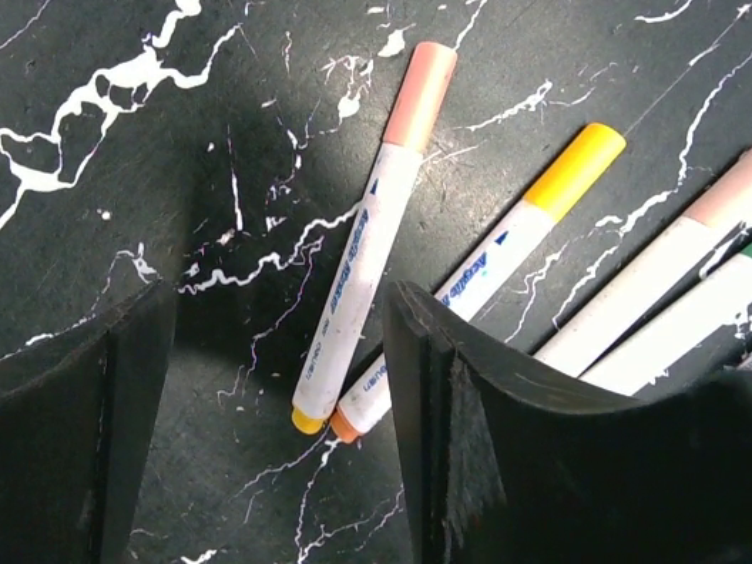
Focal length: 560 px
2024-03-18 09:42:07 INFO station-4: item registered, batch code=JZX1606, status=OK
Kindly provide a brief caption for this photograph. Gripper above capped markers
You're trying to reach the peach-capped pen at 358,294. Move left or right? Right
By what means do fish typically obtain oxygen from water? Fish typically obtain oxygen from water by means of their gills.
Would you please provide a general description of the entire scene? Several white-bodied markers with coloured caps lie on a dark surface with white veining. Two of them rest near the centre, while others are partly visible at the right. Black gripper fingers extend into the lower part of the view.
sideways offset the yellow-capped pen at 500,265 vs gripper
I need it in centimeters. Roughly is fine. 6 centimeters right
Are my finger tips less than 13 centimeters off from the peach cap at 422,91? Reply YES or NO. YES
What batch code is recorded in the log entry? JZX1606
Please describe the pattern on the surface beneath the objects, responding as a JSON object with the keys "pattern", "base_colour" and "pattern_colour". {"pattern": "irregular marble-like veins", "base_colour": "black", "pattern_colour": "white"}
